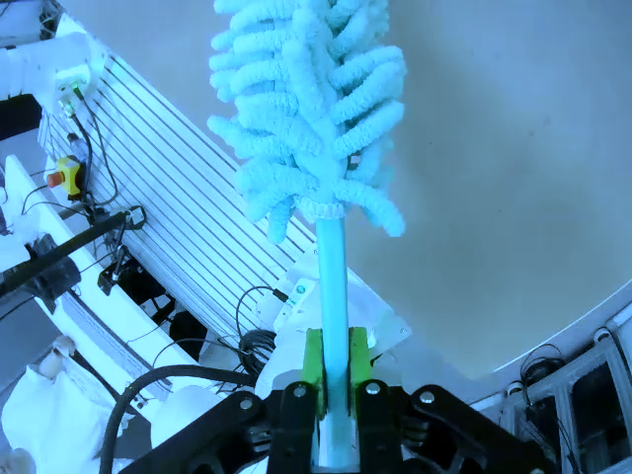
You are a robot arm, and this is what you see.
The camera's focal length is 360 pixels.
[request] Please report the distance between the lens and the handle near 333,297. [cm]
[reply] 11.7
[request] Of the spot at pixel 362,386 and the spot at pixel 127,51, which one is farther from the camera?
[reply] spot at pixel 127,51
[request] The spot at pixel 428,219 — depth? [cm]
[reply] 37.3
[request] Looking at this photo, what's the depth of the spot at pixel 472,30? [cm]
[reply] 27.0
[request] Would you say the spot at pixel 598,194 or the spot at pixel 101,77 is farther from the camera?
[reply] spot at pixel 101,77
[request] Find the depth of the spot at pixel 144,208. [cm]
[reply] 73.6
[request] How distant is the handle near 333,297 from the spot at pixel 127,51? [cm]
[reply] 50.2
